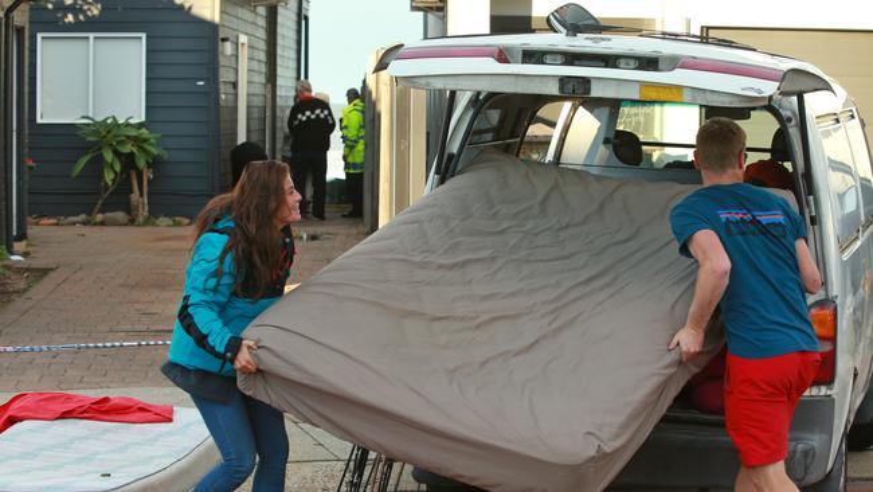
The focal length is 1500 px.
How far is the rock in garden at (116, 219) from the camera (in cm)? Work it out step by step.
Edges: (102, 218), (129, 218)
Real span: about 35.2 cm
Span in pixels = 129 - 102 = 27 px
Depth = focal length * real span / span in pixels = 1500 * 35.2 / 27 = 1955.6 cm
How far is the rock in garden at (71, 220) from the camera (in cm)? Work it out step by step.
Edges: (58, 221), (87, 219)
Real span: about 38.1 cm
Span in pixels = sqrt((87 - 58)^2 + (221 - 219)^2) = 29 px
Depth = focal length * real span / span in pixels = 1500 * 38.1 / 29 = 1970.7 cm
